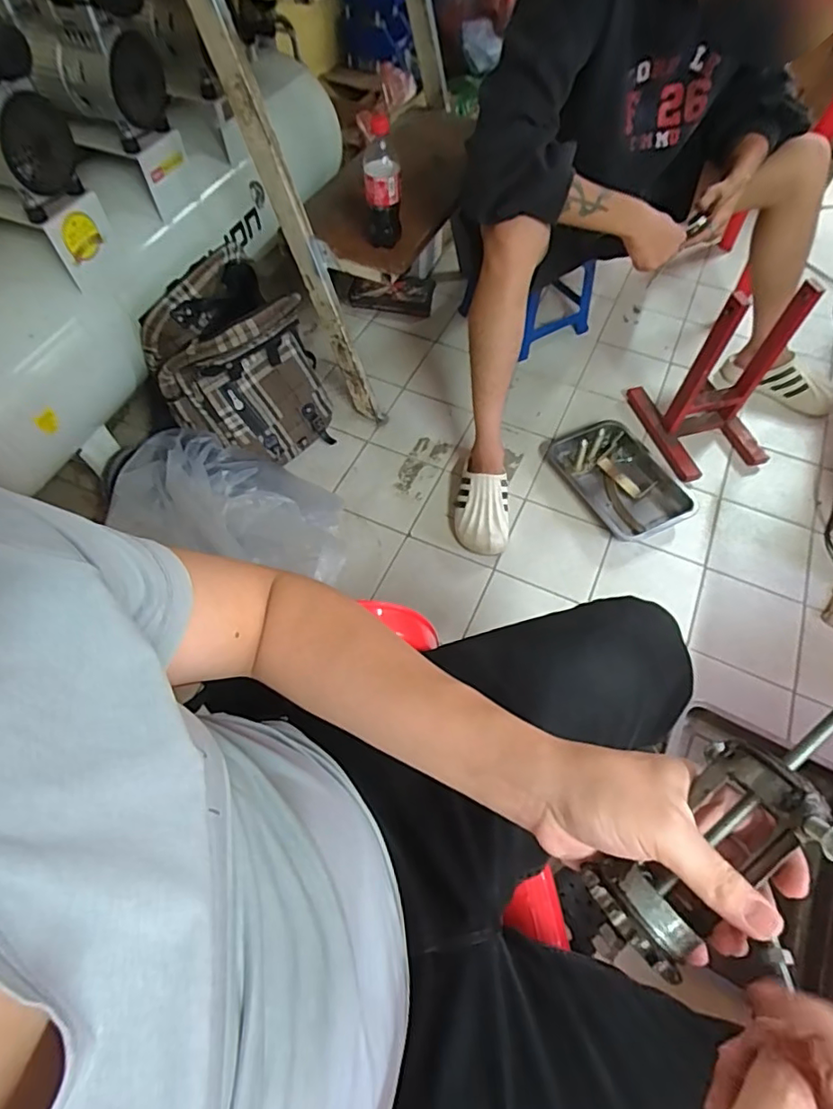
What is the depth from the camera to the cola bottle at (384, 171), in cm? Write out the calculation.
Edge pixels: (378, 109), (385, 248)
Actual size across the view ≈ 23.9 cm
Size in the image = √((385 − 378)² + (248 − 109)²) = 139 px
Focal length ≈ 560 px
Depth = focal length × actual size ÷ size in the image = 560 × 23.9 ÷ 139 = 96.3 cm
